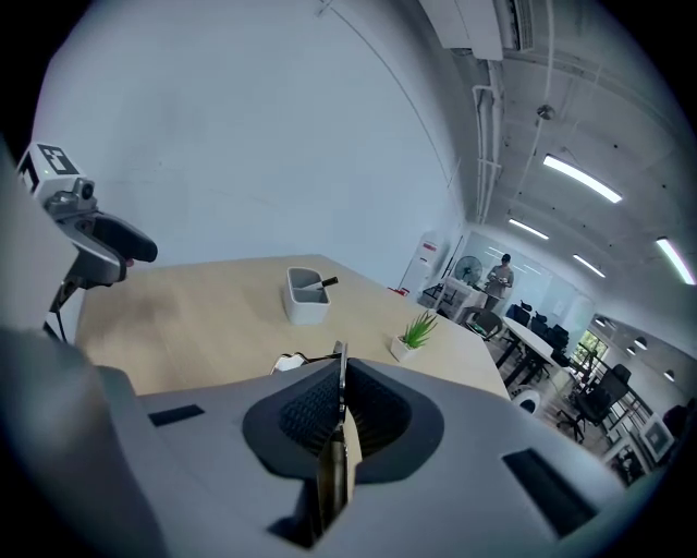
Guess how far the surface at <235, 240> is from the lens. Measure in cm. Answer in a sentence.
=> It's about 65.1 centimeters away.
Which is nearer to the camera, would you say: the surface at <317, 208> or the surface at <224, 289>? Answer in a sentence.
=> The surface at <224, 289> is nearer.
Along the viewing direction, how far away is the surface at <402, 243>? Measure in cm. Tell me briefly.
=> Roughly 194.6 centimeters from the viewpoint.
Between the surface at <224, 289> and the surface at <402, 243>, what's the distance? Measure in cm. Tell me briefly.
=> Roughly 191.8 centimeters in a straight line.
